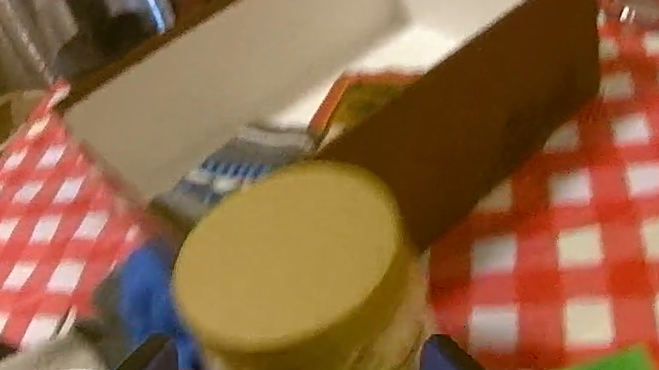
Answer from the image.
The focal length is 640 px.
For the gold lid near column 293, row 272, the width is 8.9 centimeters.
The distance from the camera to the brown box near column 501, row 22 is 35.4 centimeters.
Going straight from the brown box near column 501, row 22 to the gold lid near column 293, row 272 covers 21.6 centimeters.
